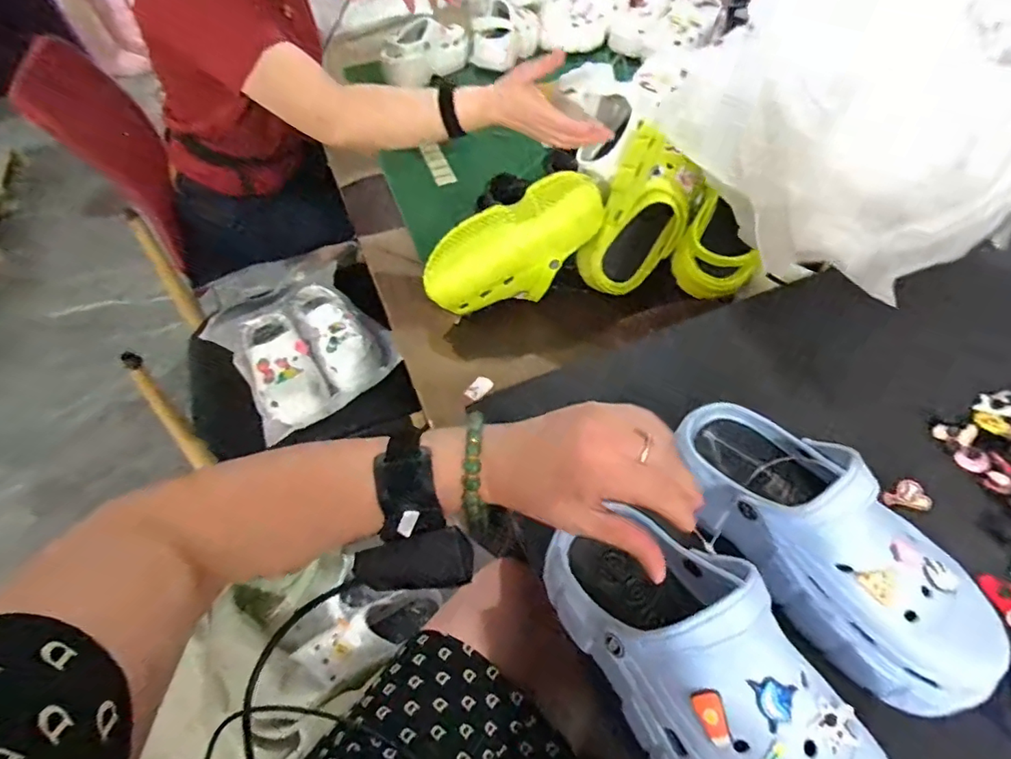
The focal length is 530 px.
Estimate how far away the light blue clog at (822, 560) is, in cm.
37.7
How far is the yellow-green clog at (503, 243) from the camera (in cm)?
76.0
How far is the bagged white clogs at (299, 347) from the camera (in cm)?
103.4
